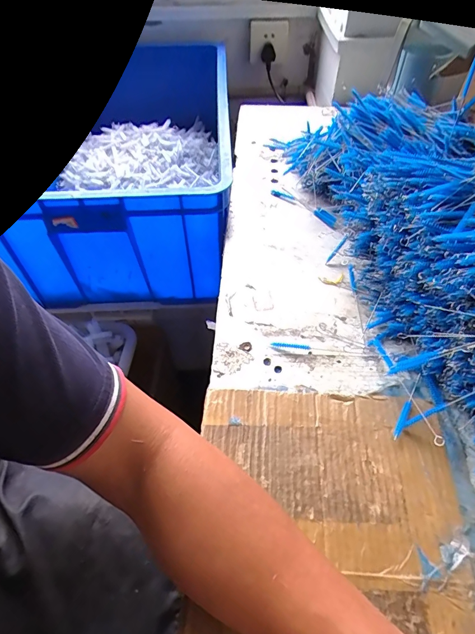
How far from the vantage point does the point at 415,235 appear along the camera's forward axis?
0.39 metres

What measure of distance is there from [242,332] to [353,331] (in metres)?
0.13

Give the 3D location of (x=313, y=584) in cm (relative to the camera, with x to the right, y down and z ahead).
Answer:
(4.9, 17.3, 24.9)

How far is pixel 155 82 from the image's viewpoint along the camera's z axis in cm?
111.9

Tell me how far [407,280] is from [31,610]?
0.47 m

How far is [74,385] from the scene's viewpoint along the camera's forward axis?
253 millimetres

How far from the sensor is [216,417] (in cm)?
37.8

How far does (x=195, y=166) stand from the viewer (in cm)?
94.5

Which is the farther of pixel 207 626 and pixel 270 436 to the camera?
pixel 270 436

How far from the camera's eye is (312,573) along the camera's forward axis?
255 mm

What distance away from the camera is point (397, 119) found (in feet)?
1.80

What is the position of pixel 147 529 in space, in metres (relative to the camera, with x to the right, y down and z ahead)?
(-0.064, 0.151, 0.273)

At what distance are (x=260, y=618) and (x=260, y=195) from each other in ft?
1.78

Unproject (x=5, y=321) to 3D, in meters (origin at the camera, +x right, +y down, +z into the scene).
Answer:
(-0.141, 0.003, 0.234)

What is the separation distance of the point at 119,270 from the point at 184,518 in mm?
474

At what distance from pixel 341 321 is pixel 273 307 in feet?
0.27

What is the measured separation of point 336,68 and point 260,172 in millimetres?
395

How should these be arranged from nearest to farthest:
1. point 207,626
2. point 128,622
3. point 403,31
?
point 207,626 < point 128,622 < point 403,31

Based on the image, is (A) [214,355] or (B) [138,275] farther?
(B) [138,275]

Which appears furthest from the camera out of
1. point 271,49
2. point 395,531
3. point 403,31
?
point 271,49

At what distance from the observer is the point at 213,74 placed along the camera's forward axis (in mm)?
994

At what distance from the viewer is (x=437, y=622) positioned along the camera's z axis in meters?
0.28

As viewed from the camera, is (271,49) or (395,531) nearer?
(395,531)
